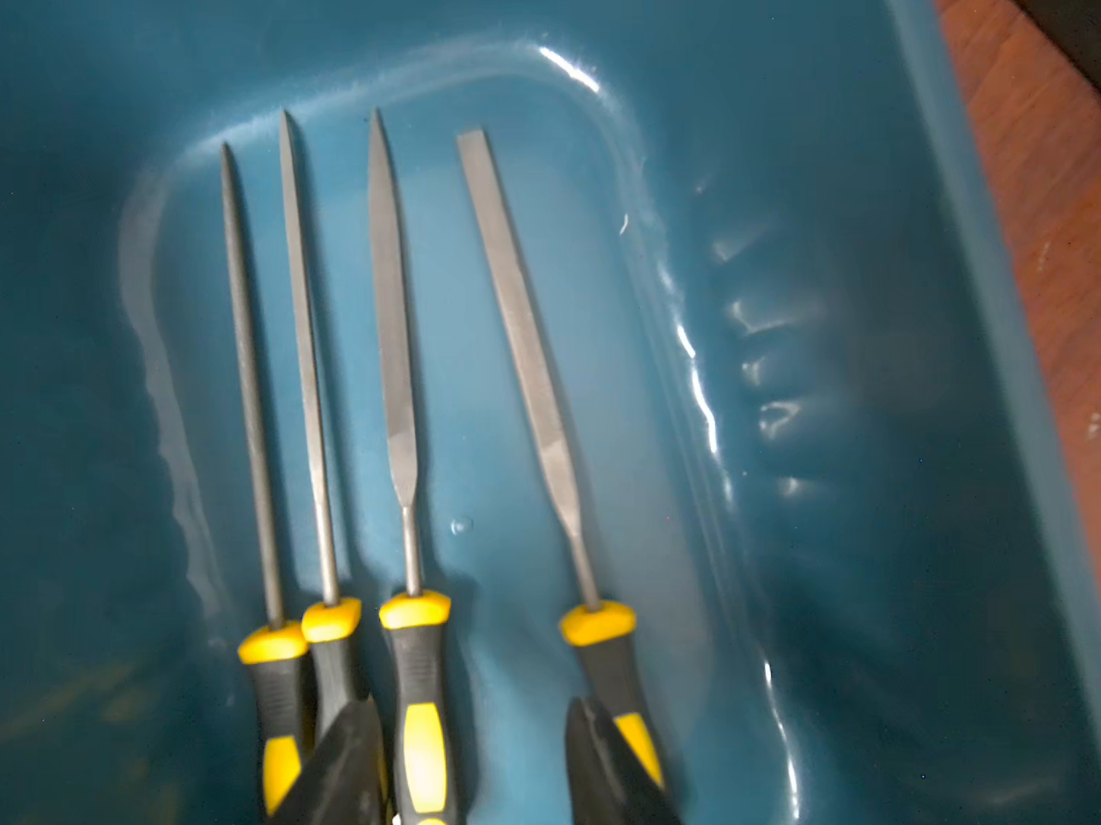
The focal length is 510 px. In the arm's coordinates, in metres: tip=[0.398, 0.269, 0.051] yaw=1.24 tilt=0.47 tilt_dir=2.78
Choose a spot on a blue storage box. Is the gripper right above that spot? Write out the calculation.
Blue storage box: at (846, 769)
Going straight down, the gripper lands at: (484, 661)
Gap right in the image ≈ 0.083 m
Gap up in the image ≈ -0.017 m
Image right, in the arm's axes = (cos(yaw), sin(yaw)) = (cos(1.24), sin(1.24)) = (0.325, 0.946)
Image up, in the arm's axes = (-sin(yaw), cos(yaw)) = (-0.946, 0.325)
Move = gap right × image right + gap up × image up = 0.083 × (0.325, 0.946) + (-0.017) × (-0.946, 0.325) = (0.043, 0.073) m
Target = tip + move = (0.398, 0.269) + (0.043, 0.073) = (0.441, 0.342) m
Distance to move = √(0.043² + 0.073²) = 0.085 m
Lined up (within 0.02 m)? 0.085 ≥ 0.02, so no
